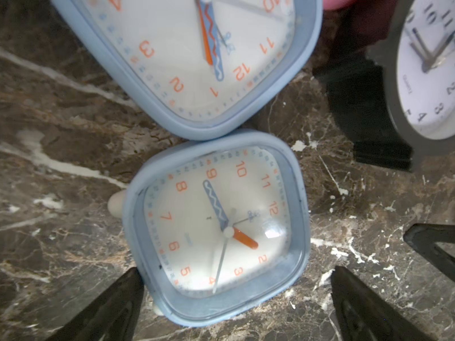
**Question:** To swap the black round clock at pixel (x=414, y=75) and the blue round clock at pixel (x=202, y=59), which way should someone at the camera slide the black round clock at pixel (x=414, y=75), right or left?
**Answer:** Left

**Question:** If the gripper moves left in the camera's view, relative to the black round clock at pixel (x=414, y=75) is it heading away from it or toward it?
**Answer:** Away from it

